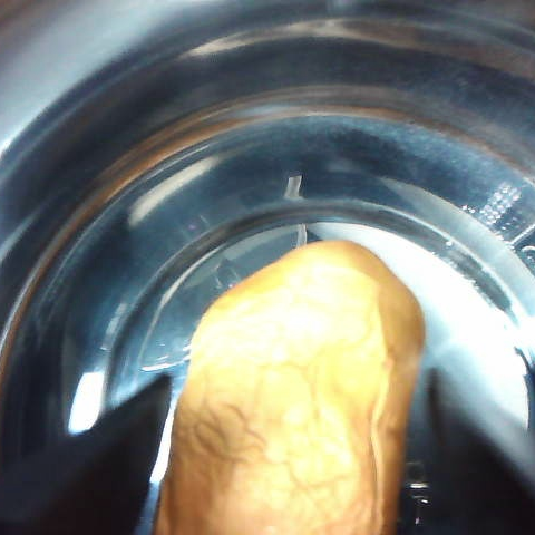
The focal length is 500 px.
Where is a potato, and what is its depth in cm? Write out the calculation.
Pixel: (293, 409)
Edges: (188, 377), (408, 410)
Size in pixels = sqrt((408 - 188)^2 + (410 - 377)^2) = 222 px
Physical size: about 4.2 cm
Distance from the camera = focal length * physical size / size in pixels = 500 * 4.2 / 222 = 9.5 cm
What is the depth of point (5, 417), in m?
0.15
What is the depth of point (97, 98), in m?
0.12
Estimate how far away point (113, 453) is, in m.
0.09
